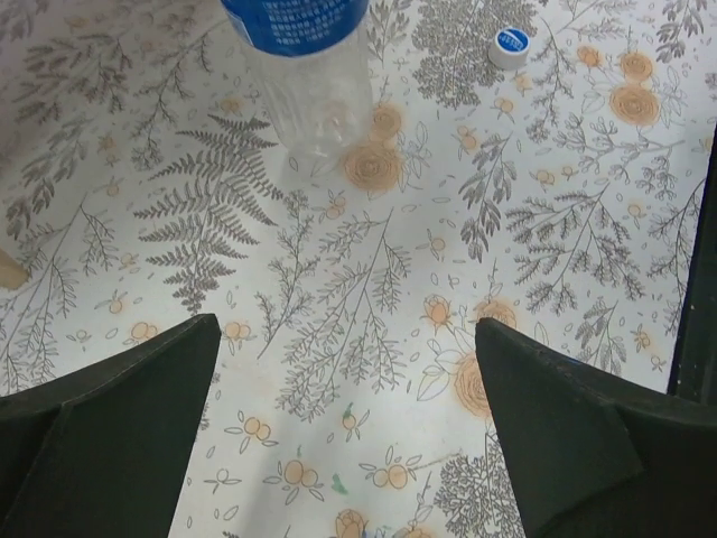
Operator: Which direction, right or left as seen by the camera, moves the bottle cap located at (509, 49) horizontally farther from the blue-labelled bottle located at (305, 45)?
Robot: right
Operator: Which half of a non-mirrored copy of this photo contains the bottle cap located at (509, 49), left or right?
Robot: right
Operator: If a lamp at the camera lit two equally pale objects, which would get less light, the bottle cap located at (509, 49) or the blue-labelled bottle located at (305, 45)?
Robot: the bottle cap
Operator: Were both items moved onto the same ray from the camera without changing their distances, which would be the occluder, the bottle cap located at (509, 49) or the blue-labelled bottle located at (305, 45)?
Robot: the blue-labelled bottle
